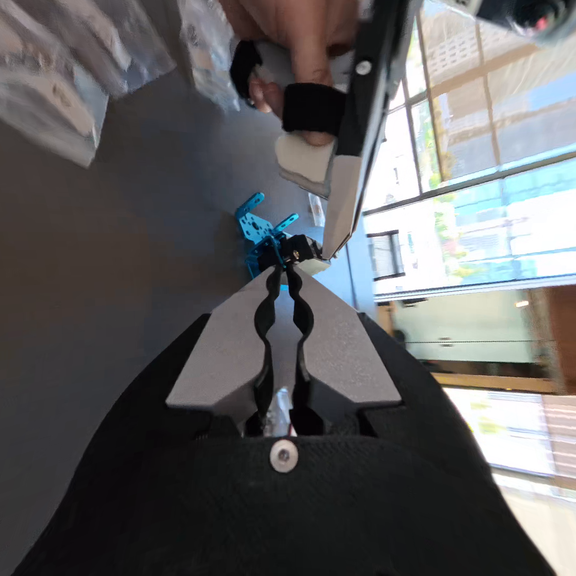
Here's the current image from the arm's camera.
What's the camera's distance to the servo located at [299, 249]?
16.0 cm
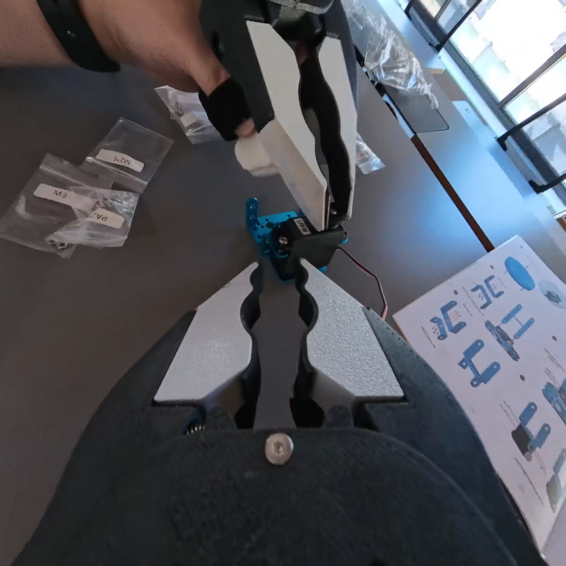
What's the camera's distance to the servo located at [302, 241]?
14.9 cm
